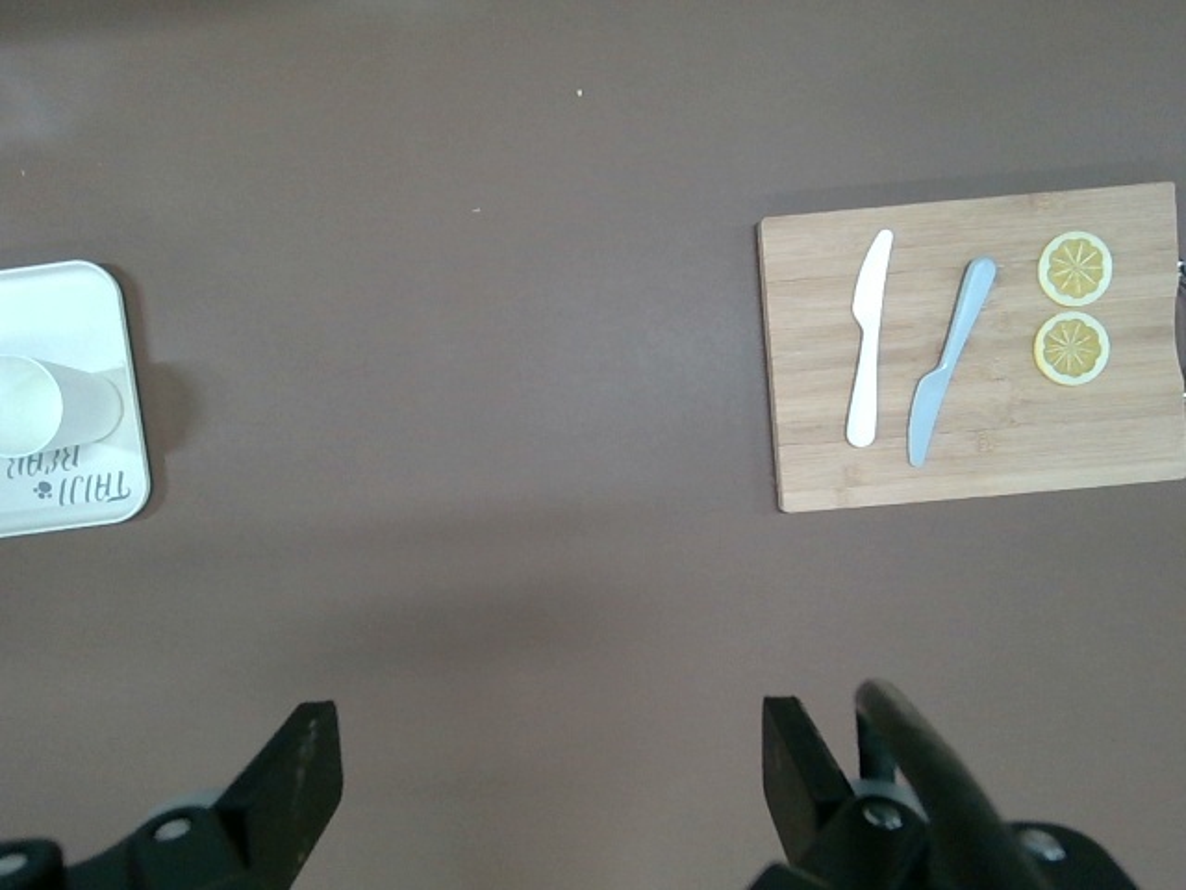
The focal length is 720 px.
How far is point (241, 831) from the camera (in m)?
0.112
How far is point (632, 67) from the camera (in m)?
0.582
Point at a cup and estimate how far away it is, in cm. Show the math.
Pixel: (76, 406)
Opposite edges: (61, 366), (61, 445)
Size in the image = 445 − 366 = 79 px
Physical size ≈ 6.2 cm
Depth = focal length × physical size ÷ size in the image = 720 × 6.2 ÷ 79 = 56.5 cm
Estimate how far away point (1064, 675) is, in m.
0.595
